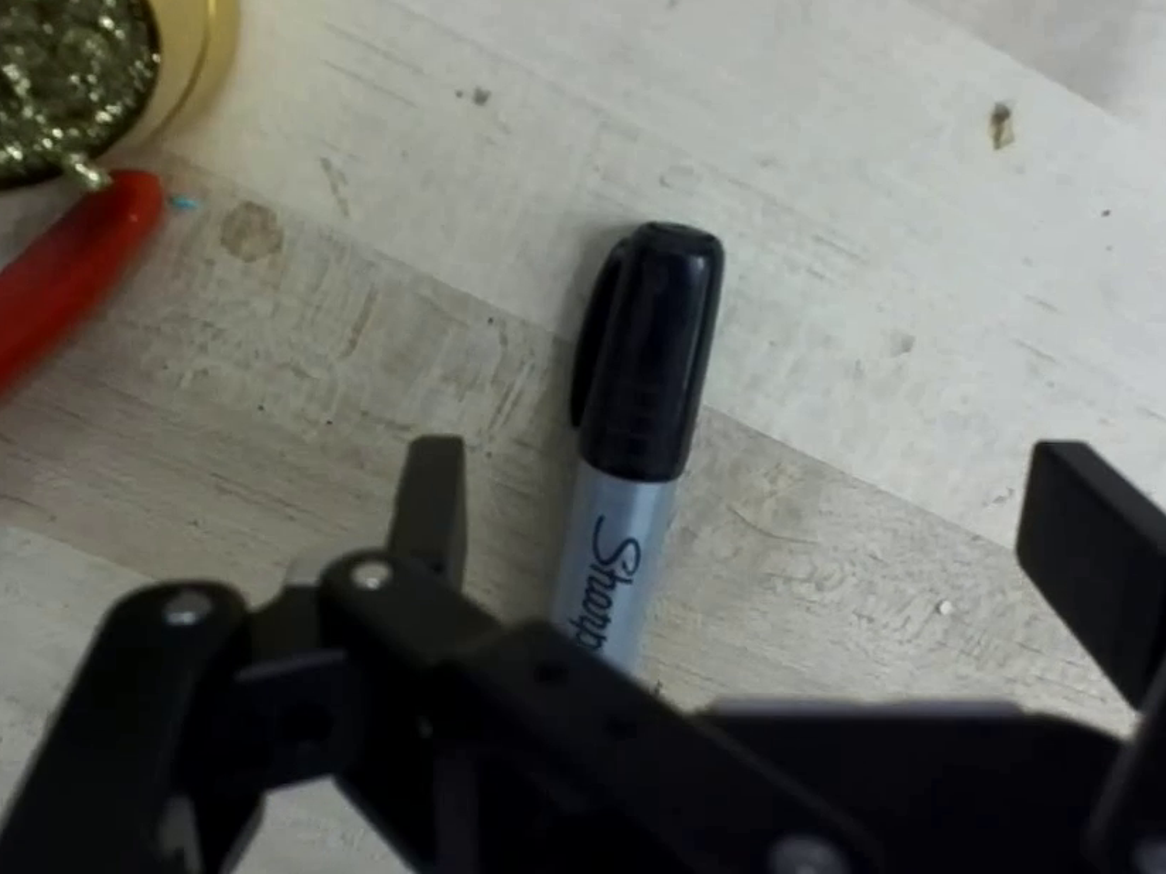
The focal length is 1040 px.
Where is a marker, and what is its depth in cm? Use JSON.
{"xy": [650, 317], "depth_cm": 20.0}
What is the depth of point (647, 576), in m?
0.22
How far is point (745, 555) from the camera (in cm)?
24.1
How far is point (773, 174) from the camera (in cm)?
21.1
